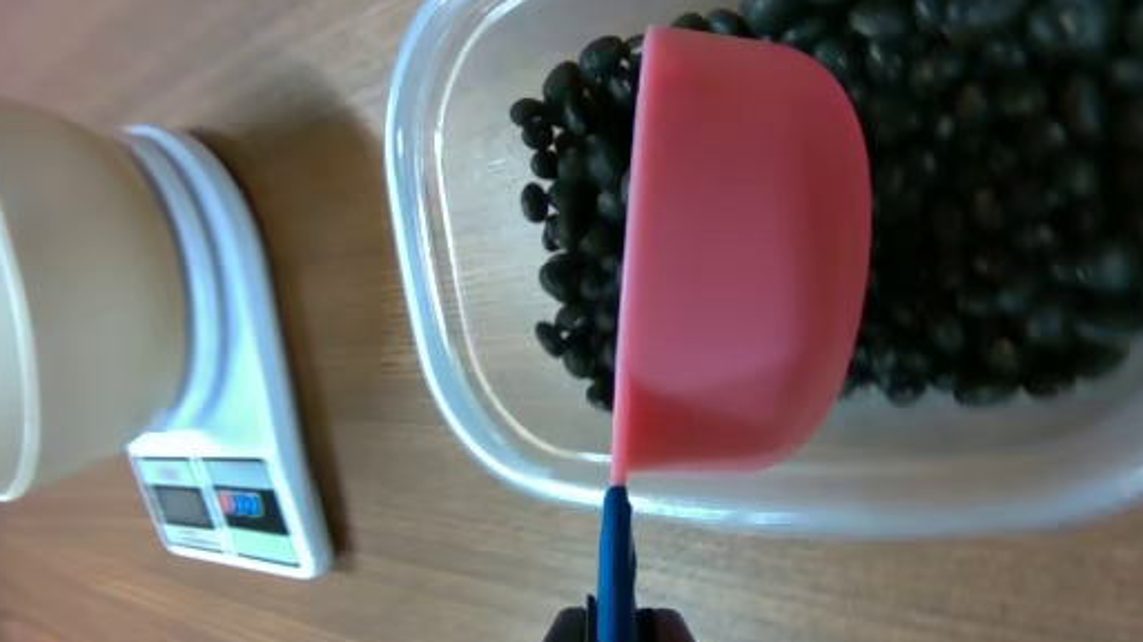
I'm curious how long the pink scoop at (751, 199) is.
roughly 2.5 inches
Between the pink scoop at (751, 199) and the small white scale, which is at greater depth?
the small white scale
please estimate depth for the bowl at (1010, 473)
roughly 4.3 inches
